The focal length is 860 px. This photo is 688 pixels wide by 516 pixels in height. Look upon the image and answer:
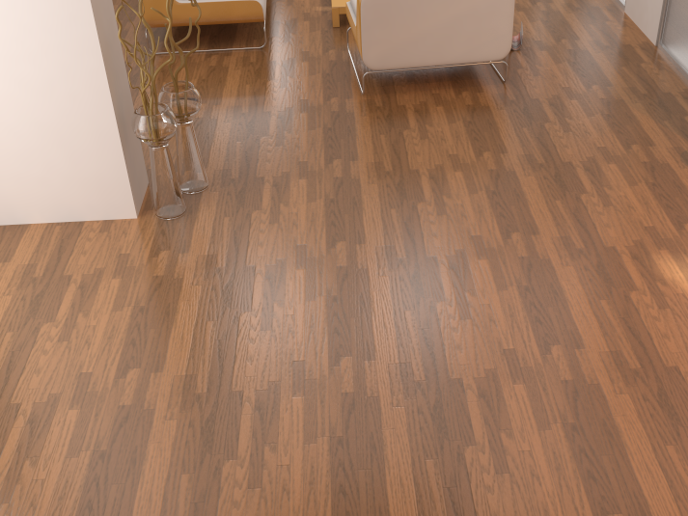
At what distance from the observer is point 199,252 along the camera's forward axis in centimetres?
389

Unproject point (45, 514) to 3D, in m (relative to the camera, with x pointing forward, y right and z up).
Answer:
(2.70, -0.93, -0.80)

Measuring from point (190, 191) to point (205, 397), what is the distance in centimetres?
150

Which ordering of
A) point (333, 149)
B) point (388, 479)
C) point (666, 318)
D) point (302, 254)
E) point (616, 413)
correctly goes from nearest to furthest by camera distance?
point (388, 479) < point (616, 413) < point (666, 318) < point (302, 254) < point (333, 149)

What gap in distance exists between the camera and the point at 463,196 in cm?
420

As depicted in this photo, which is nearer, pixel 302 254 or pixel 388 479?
pixel 388 479

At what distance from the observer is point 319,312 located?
349cm

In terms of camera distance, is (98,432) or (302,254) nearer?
(98,432)

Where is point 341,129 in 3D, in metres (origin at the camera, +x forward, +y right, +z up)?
(4.86, -0.02, 0.73)

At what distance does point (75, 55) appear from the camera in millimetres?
3691

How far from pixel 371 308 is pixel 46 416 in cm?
129

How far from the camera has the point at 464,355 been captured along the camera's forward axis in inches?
127

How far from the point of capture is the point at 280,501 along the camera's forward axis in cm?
270

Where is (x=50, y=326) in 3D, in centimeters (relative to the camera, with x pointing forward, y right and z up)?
(349, -118, -28)

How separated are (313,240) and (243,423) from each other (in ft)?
3.83

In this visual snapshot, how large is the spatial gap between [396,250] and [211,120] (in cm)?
175

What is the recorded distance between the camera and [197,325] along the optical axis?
11.3 feet

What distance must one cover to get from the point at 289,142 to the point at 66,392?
6.84 feet

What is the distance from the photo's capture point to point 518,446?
284cm

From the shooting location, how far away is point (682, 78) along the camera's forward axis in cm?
526

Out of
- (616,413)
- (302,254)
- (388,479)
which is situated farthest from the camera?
(302,254)

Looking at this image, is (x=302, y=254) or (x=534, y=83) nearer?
(x=302, y=254)

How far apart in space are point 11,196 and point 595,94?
3.33 meters
